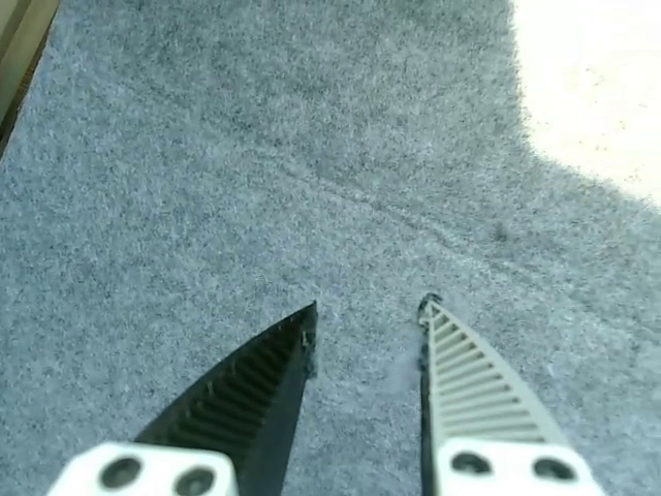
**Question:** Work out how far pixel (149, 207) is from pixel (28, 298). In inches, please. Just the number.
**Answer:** 3.5

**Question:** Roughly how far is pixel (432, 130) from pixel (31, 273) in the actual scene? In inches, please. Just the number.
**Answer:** 8.8

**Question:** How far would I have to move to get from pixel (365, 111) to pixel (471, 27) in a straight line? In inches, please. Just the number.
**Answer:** 2.2

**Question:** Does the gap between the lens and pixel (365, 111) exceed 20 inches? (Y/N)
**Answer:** N

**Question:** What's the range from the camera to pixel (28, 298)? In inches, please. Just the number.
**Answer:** 10.1

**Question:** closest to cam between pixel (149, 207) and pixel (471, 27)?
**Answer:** pixel (471, 27)

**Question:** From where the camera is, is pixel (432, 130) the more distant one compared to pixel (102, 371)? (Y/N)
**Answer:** N

